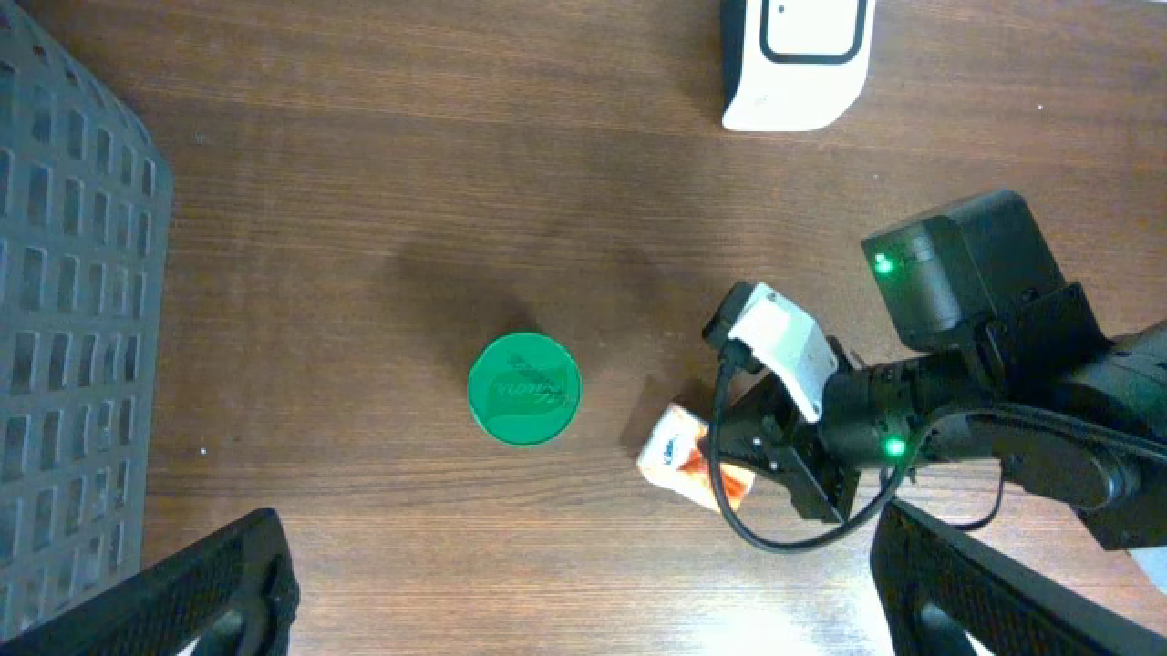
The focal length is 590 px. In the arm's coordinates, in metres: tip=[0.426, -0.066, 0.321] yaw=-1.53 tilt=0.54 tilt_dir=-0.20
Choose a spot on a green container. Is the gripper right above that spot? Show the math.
Green container: at (524, 389)
Spot straight below the gripper: (523, 415)
Error right in the image ≈ 0.001 m
Error up in the image ≈ 0.015 m
Image right, in the arm's axes = (cos(yaw), sin(yaw)) = (cos(-1.53), sin(-1.53)) = (0.041, -0.999)
Image up, in the arm's axes = (-sin(yaw), cos(yaw)) = (0.999, 0.041)
Move = error right · image right + error up · image up = 0.001 · (0.041, -0.999) + 0.015 · (0.999, 0.041) = (0.015, 0.000) m
Target = tip + move = (0.426, -0.066) + (0.015, 0.000) = (0.441, -0.066) m
Distance to move = √(0.015² + 0.000²) = 0.015 m
Lined up (within 0.02 m)? 0.015 < 0.02, so yes
